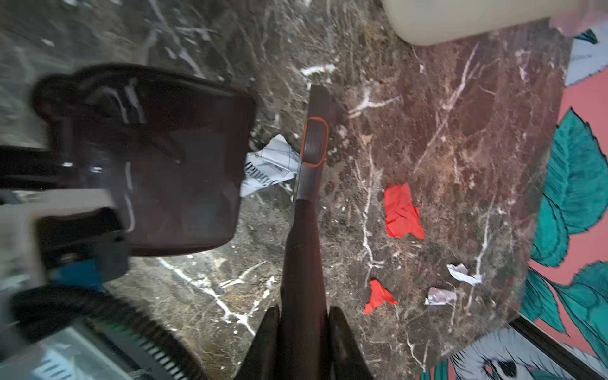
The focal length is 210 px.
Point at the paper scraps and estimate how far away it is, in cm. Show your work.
Location: (403, 211)
Edge pixels: (397, 185), (406, 235)
Size in pixels = √((406 − 397)² + (235 − 185)²) = 51 px
Physical size ≈ 7.9 cm
Depth = focal length × physical size ÷ size in pixels = 210 × 7.9 ÷ 51 = 32.5 cm
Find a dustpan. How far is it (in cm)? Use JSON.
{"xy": [157, 157], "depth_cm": 20.1}
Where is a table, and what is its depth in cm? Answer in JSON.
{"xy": [460, 131], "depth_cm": 31.4}
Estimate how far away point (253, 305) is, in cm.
32.2
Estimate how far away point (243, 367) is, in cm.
6.4
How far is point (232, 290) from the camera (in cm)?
30.4
